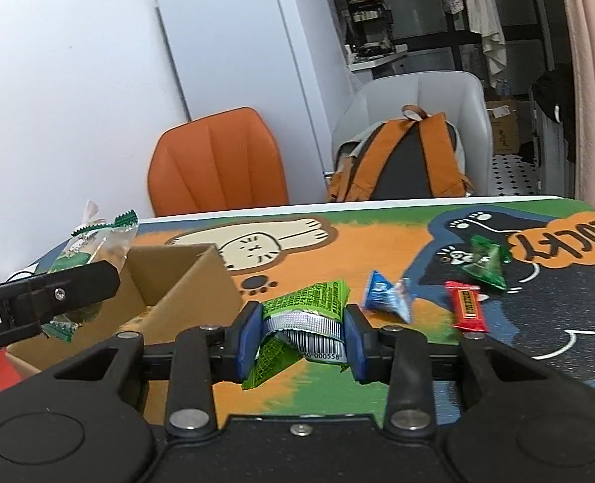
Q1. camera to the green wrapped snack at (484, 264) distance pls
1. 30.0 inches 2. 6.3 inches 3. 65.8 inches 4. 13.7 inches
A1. 4

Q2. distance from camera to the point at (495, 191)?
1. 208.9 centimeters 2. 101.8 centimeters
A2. 1

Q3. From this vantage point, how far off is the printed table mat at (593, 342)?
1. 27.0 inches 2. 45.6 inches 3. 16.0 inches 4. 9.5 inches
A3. 4

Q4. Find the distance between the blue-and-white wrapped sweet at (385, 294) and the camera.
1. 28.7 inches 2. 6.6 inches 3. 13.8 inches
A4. 3

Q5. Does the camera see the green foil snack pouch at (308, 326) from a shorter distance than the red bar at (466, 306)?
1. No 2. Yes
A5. 2

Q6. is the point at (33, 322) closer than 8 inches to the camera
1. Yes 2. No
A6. 1

